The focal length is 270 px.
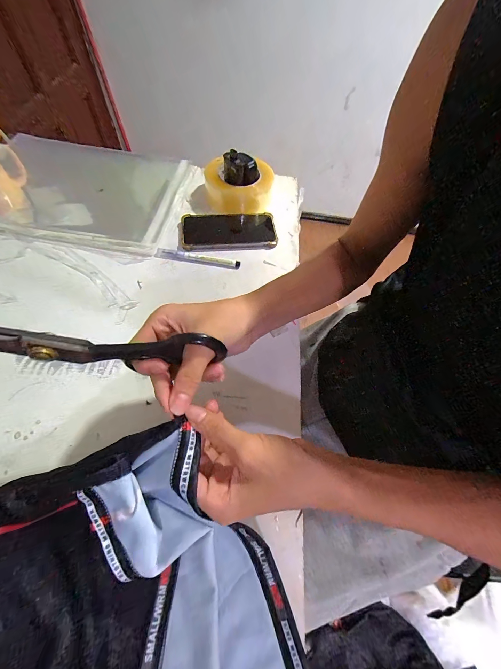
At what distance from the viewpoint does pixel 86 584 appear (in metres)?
0.252

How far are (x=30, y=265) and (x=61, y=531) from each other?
37.8 cm

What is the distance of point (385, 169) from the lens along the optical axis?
28.5cm

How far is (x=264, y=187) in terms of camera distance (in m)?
0.491

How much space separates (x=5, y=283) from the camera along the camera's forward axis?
40.5cm

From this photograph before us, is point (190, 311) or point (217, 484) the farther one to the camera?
point (190, 311)

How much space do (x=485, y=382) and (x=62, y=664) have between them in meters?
0.491

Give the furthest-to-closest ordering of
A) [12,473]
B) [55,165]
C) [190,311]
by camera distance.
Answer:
1. [55,165]
2. [12,473]
3. [190,311]

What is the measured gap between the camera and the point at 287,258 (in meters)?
0.470

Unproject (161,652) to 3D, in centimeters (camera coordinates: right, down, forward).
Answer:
(-7.7, 27.3, 23.4)

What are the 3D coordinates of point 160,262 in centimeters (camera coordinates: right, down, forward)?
(-15.2, -12.2, 44.8)

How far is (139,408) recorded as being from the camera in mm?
334

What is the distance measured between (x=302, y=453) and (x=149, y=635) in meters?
0.219

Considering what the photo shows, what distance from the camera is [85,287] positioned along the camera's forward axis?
1.349ft

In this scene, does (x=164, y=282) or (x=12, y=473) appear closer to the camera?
(x=12, y=473)

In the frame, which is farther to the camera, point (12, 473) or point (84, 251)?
point (84, 251)

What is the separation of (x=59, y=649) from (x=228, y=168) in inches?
23.96

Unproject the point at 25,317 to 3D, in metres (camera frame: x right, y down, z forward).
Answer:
(-0.316, -0.024, 0.376)

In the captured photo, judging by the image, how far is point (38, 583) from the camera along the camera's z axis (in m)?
0.248

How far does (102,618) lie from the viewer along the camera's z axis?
0.793 feet

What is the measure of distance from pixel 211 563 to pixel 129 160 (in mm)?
701

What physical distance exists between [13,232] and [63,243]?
87mm

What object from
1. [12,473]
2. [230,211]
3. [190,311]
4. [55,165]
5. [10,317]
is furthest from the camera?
[55,165]
